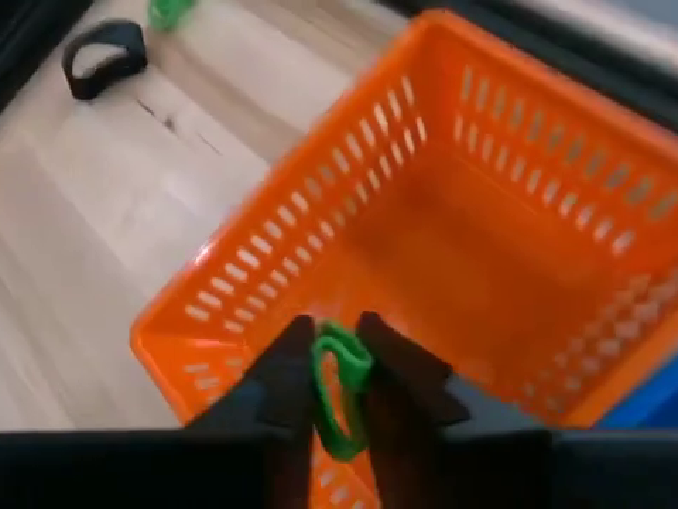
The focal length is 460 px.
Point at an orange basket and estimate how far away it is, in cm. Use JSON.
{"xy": [486, 209], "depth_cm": 18.2}
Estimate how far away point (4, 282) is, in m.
0.263
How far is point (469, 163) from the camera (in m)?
0.187
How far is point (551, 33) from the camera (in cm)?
18.1
